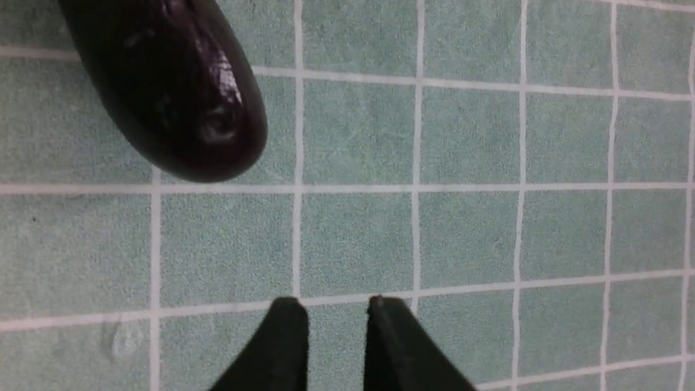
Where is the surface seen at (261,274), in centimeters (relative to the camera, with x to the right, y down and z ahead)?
(-2.9, 2.6, 21.9)

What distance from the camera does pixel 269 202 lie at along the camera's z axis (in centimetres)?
21.9

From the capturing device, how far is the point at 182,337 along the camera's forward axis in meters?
0.21

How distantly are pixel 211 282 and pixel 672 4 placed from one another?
0.754 feet

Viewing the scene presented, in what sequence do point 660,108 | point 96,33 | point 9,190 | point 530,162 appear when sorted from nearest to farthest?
point 96,33
point 9,190
point 530,162
point 660,108

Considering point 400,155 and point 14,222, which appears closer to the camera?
point 14,222

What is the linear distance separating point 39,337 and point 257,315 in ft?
0.22

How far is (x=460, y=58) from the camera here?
248mm

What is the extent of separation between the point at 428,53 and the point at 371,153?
0.141ft

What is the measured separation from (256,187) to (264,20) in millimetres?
54

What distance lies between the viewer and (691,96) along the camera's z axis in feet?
0.99

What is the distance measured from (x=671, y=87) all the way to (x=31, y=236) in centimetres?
26.3

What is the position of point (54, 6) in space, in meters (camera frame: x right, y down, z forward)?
(-0.084, -0.054, 0.187)

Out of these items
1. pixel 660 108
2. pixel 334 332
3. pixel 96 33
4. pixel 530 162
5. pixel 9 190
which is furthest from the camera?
pixel 660 108

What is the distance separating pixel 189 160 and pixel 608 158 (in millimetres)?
186

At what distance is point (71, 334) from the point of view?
0.639 ft

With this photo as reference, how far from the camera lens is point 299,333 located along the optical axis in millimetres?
100

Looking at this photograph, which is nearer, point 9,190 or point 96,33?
point 96,33

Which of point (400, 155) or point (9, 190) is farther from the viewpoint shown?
point (400, 155)

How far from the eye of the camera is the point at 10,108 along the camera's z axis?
0.603 ft

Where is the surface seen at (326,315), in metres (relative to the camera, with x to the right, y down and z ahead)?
(-0.007, 0.042, 0.231)

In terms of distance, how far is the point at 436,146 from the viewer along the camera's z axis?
246 mm

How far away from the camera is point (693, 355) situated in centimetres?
31.5
